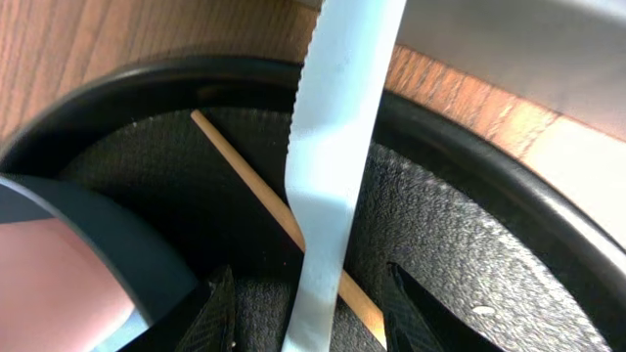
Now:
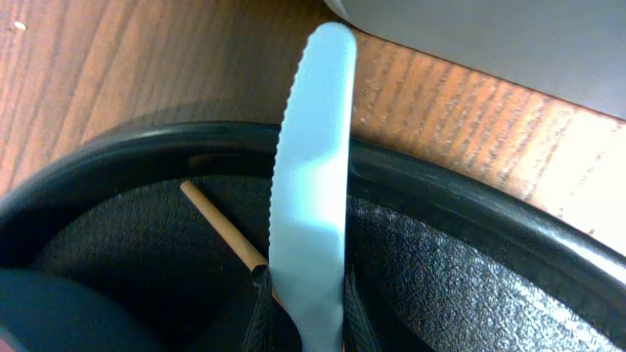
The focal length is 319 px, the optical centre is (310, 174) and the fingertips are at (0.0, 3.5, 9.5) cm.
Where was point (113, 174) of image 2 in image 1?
[128, 102]
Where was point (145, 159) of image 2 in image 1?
[157, 88]
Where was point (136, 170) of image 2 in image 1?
[149, 98]
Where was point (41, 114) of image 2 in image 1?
[44, 60]
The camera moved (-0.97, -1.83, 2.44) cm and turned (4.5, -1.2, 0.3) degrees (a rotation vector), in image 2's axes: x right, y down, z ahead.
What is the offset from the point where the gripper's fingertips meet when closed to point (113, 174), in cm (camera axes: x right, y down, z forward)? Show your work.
In image 1: (128, 102)
Lens distortion: small
With the camera's turn undone = (128, 102) rotated by (-4.5, 1.2, -0.3) degrees = (139, 130)
Shift in y = 130 - 174 = -44 px
Pixels from centre = 130 - 174 = -44 px
Depth = (focal length * move down - pixels from centre * move ahead) / shift = (319 * (-1.83) - (-44) * 2.44) / (-44) = (-583.77 - (-107.36)) / (-44) = -476.41 / (-44) = 10.8 cm
Right of the camera = (x - centre x) * depth / focal length = (113 - 310) * 10.8 / 319 = -6.7 cm
Down from the camera = (y - centre y) * depth / focal length = (174 - 174) * 10.8 / 319 = 0.0 cm
Offset = (right, down, depth) - fingertips = (-6.7, 0.0, 10.8) - (0.0, 3.5, 9.5) = (-6.7, -3.5, 1.3) cm
Between the fingers? no
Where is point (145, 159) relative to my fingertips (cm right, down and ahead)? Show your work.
In image 1: (157, 88)
Lens distortion: small
With the camera's turn undone = (157, 88) rotated by (-4.5, 1.2, -0.3) degrees = (167, 116)
Shift in y = 116 - 159 = -43 px
Pixels from centre = 116 - 174 = -58 px
Depth = (focal length * move down - pixels from centre * move ahead) / shift = (319 * (-1.83) - (-58) * 2.44) / (-43) = (-583.77 - (-141.52)) / (-43) = -442.25 / (-43) = 10.3 cm
Right of the camera = (x - centre x) * depth / focal length = (145 - 310) * 10.3 / 319 = -5.3 cm
Down from the camera = (y - centre y) * depth / focal length = (159 - 174) * 10.3 / 319 = -0.5 cm
Offset = (right, down, depth) - fingertips = (-5.3, -0.5, 10.3) - (0.0, 3.5, 9.5) = (-5.3, -4.0, 0.8) cm
Between the fingers? no
